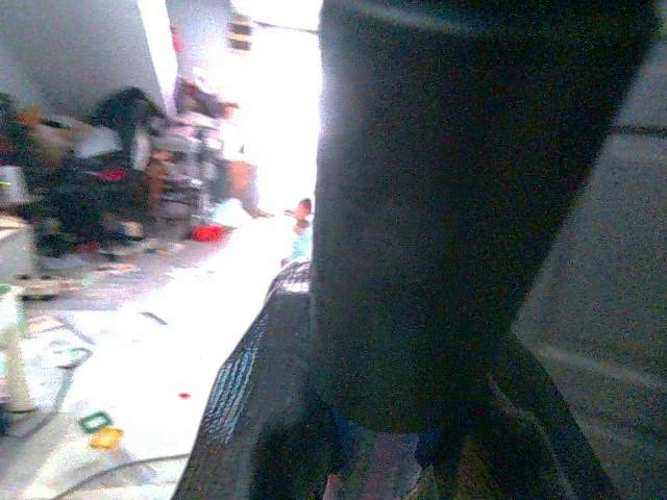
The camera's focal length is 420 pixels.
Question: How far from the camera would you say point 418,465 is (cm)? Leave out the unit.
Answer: 6.6

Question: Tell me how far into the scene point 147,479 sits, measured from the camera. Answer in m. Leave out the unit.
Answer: 1.109

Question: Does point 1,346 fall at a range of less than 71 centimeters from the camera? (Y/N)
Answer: N

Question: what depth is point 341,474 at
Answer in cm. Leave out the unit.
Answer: 6.8

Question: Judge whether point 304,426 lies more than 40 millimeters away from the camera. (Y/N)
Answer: Y

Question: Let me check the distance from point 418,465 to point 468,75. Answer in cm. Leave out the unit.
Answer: 5.7

